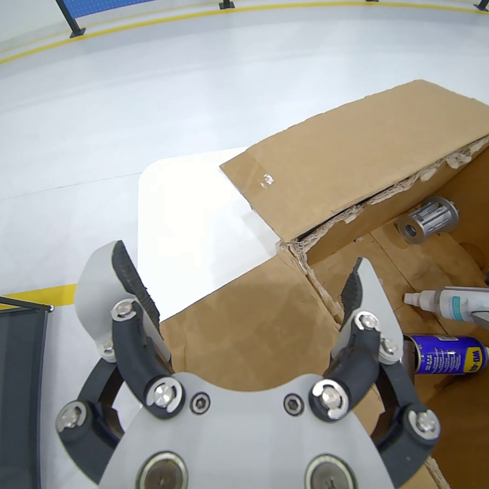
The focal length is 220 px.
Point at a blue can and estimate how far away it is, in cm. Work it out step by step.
Position in the image: (451, 355)
Opposite edges: (449, 374), (450, 336)
Size in the image = √((450 − 449)² + (374 − 336)²) = 38 px
Real size ≈ 4.2 cm
Depth = focal length × real size ÷ size in the image = 220 × 4.2 ÷ 38 = 24.3 cm
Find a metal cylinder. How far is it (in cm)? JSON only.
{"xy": [437, 214], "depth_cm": 29.1}
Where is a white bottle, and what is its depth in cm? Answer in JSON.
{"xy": [451, 303], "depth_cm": 23.0}
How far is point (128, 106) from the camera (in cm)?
145.2
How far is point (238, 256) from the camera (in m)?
0.327
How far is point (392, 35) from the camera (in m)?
1.666
